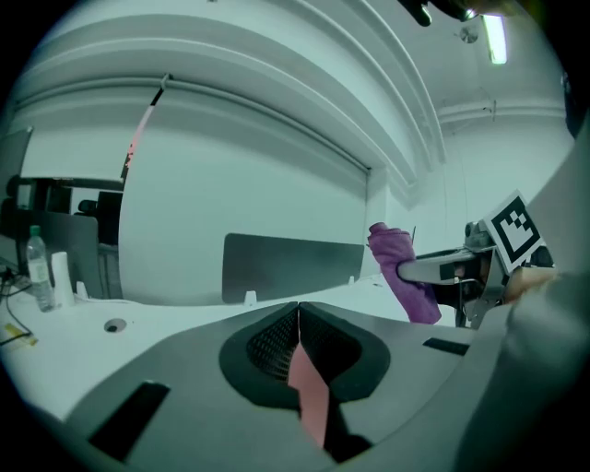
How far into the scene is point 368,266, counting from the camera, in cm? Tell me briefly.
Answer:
Along the camera's viewing axis, point 368,266 is 122.4 centimetres out.
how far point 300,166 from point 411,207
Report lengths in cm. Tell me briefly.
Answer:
Going straight from point 300,166 to point 411,207 covers 190.7 centimetres.
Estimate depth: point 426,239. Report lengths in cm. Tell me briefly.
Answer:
From the lens, point 426,239 is about 153.5 centimetres away.
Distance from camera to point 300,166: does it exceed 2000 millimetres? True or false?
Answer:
False.
